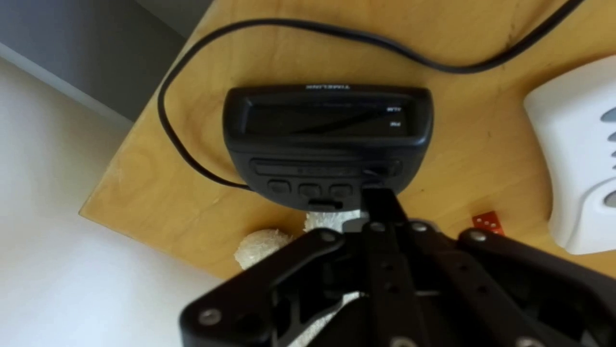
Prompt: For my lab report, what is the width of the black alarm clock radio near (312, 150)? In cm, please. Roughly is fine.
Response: 7

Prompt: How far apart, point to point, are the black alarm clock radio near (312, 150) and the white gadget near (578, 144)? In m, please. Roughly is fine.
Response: 0.12

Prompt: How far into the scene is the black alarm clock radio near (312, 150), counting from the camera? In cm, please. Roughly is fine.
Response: 16

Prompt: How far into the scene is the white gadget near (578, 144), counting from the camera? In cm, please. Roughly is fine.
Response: 16

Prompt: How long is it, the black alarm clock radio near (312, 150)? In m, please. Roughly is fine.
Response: 0.09

